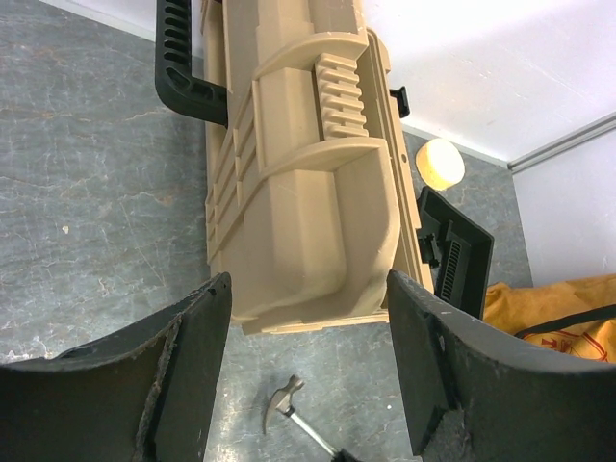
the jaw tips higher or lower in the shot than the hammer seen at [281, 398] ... higher
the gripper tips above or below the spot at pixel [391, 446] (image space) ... above
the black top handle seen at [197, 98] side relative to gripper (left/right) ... left
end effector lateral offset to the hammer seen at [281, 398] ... left by 0.042 m
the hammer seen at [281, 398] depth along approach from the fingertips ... 0.080 m
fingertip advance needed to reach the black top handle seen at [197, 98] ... 0.155 m
